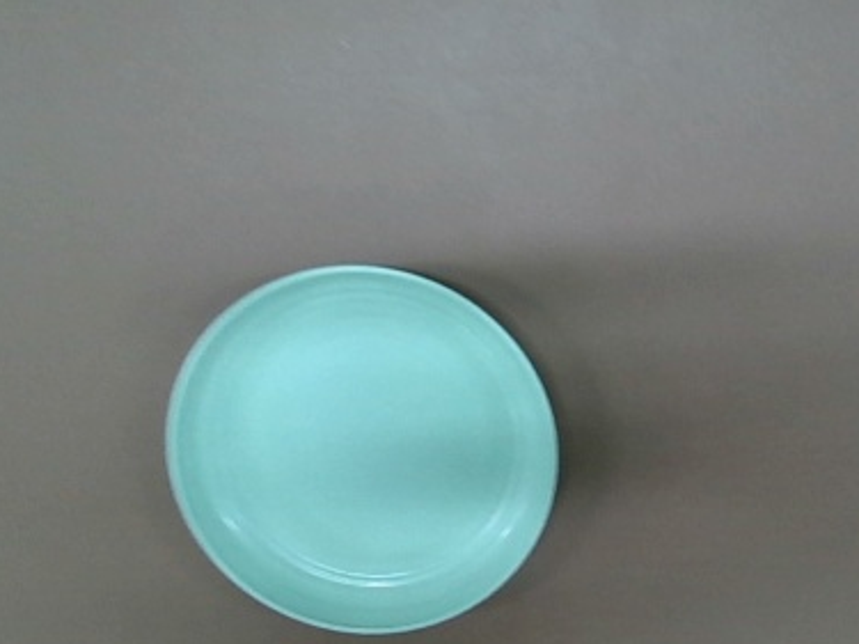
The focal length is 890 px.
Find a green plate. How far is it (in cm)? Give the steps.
Location: (365, 448)
Edge pixels: (168, 449), (557, 449)
Size in pixels = 557 - 168 = 389 px
Real size ≈ 19.9 cm
Distance from the camera = focal length * real size / size in pixels = 890 * 19.9 / 389 = 45.5 cm
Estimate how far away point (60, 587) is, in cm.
50.3
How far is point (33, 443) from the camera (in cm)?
48.1
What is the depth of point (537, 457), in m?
0.46
